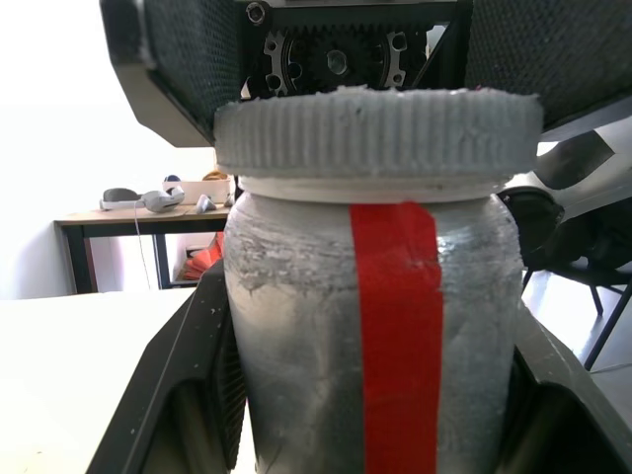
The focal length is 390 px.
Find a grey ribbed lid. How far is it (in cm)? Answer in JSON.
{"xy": [382, 127], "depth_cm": 5.3}
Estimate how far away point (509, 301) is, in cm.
6.0
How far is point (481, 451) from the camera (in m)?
0.062
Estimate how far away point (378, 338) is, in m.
0.056
